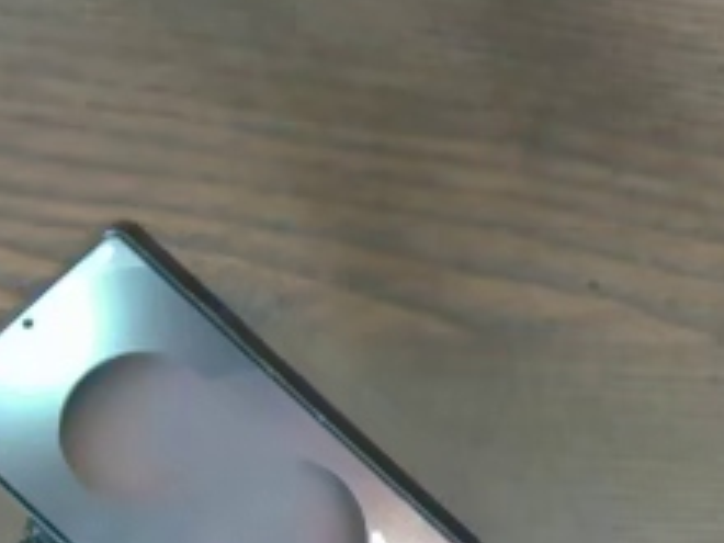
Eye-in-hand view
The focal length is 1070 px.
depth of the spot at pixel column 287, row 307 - 37.1 cm
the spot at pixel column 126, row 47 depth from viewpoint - 39.5 cm
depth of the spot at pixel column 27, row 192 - 38.3 cm
